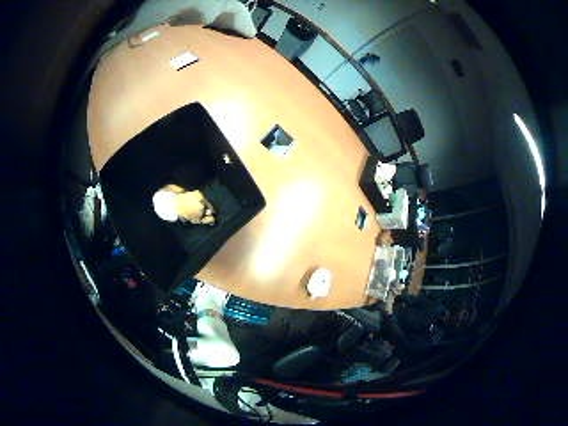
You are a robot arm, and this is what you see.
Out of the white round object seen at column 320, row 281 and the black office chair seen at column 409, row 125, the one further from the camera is the black office chair.
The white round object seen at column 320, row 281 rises 10 cm from the table.
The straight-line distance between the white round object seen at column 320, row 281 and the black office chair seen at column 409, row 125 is 124 cm.
